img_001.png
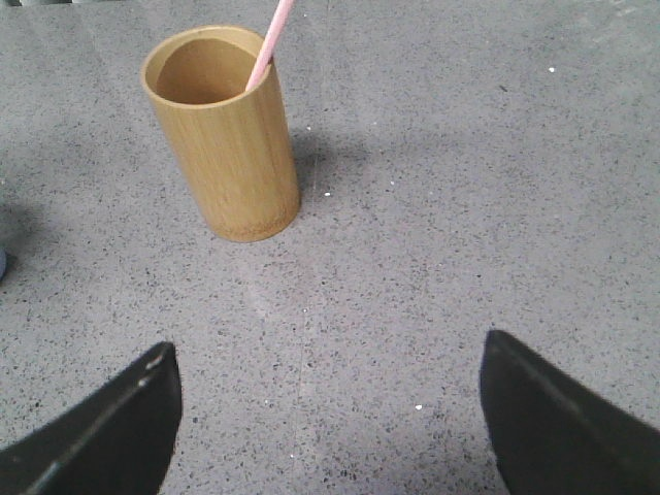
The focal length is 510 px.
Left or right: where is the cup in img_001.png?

left

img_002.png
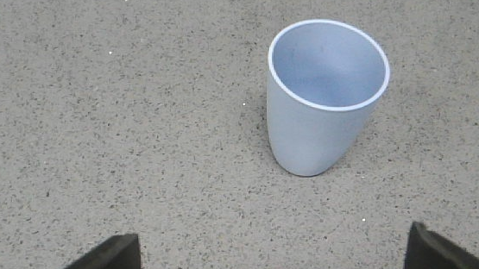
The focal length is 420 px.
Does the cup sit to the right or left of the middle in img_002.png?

right

